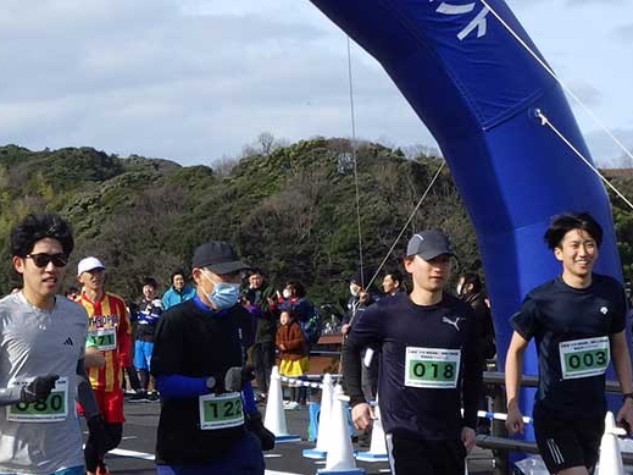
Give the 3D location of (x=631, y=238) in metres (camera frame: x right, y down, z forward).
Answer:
(9.13, 0.04, 46.74)

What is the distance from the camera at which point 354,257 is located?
4654 centimetres

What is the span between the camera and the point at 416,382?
7618mm

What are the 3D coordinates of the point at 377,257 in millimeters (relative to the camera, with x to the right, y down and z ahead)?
(1811, 584, 47469)

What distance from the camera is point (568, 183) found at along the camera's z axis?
13638mm

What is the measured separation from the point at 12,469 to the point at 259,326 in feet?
52.3

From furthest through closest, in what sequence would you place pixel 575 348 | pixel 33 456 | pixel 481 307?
pixel 481 307 > pixel 575 348 > pixel 33 456

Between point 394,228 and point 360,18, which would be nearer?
point 360,18

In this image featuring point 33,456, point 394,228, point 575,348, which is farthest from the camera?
point 394,228

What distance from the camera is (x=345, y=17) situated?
1366 centimetres

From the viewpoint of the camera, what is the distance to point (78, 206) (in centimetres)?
6061

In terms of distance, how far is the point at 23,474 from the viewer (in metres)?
6.63

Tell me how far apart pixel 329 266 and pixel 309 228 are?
1.57m

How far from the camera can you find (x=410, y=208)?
45.7 meters

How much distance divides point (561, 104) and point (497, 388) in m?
2.86

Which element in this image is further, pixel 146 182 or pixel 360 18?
pixel 146 182

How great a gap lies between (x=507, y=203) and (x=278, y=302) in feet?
28.4

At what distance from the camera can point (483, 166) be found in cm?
1365

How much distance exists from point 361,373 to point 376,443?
7.52 metres

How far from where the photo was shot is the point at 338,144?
54208 mm

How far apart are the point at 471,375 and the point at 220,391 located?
137 cm

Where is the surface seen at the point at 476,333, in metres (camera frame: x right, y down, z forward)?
(0.78, 0.47, 7.77)
